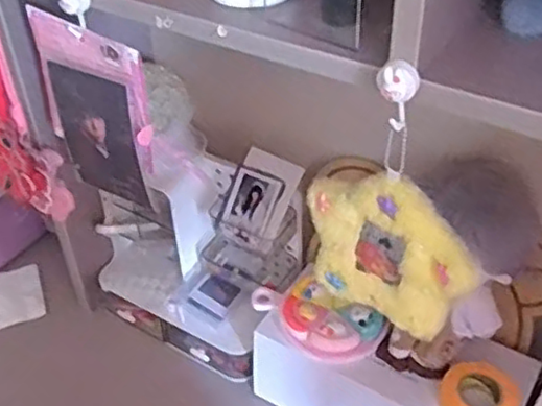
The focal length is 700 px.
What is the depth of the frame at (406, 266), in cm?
53.8
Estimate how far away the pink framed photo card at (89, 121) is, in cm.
67.1
